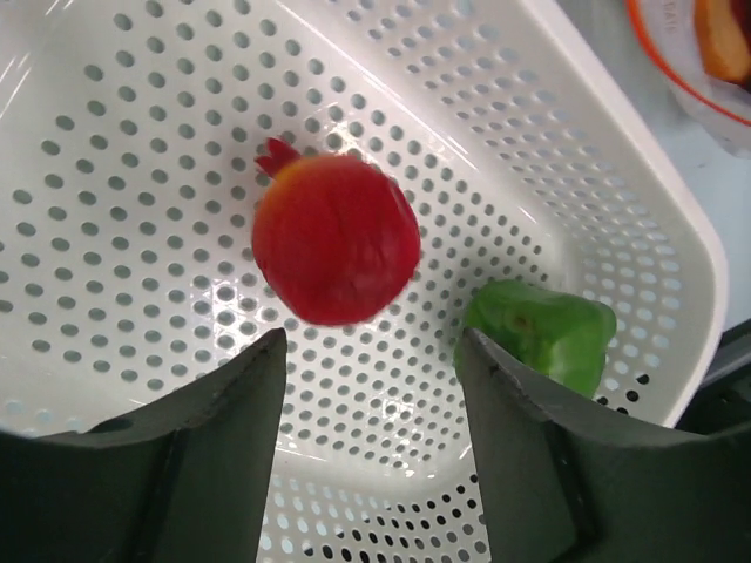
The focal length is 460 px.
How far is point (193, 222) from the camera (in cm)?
18.6
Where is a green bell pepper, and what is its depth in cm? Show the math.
Pixel: (542, 332)
Edge pixels: (477, 292), (605, 356)
Size in pixels = √((605 - 477)² + (356 - 292)²) = 143 px
Real size ≈ 7.2 cm
Depth = focal length · real size / size in pixels = 460 · 7.2 / 143 = 23.2 cm
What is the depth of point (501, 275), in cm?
27.3
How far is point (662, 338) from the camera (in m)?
0.258
